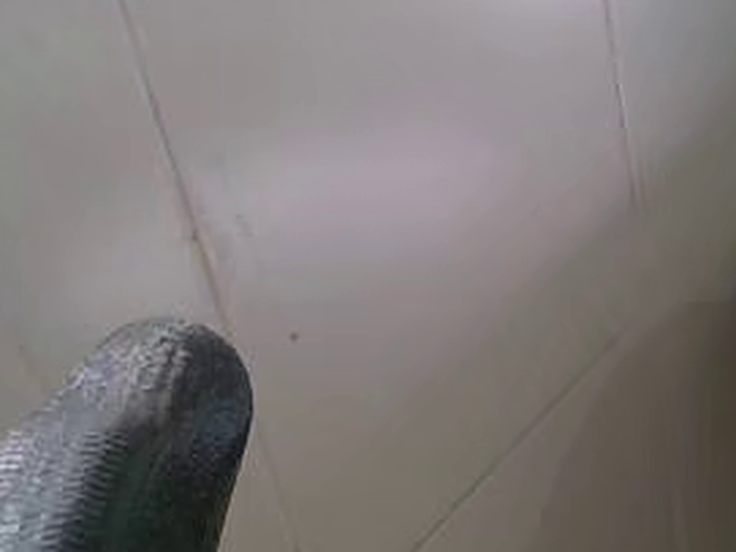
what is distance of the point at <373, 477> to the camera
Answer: 0.328 m
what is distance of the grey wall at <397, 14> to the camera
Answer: 0.307 m
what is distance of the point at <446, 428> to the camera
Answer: 0.355 m
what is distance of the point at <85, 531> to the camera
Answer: 0.070 m
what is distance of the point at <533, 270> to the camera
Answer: 0.382 m
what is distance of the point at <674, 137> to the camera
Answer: 0.450 m
